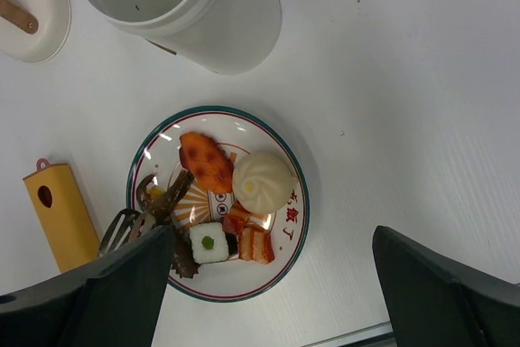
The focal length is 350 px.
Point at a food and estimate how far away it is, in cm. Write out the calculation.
Pixel: (264, 181)
Opposite edges: (244, 157), (280, 208)
Size in pixels = √((280 - 244)² + (208 - 157)²) = 62 px
Physical size ≈ 5.8 cm
Distance = focal length · physical size / size in pixels = 350 · 5.8 / 62 = 32.7 cm
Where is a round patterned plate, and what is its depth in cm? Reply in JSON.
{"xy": [235, 279], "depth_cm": 36.8}
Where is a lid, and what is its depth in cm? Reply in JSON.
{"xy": [26, 9], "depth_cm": 38.7}
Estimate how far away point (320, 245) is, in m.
0.356
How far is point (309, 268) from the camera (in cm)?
36.1
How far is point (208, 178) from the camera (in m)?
0.353
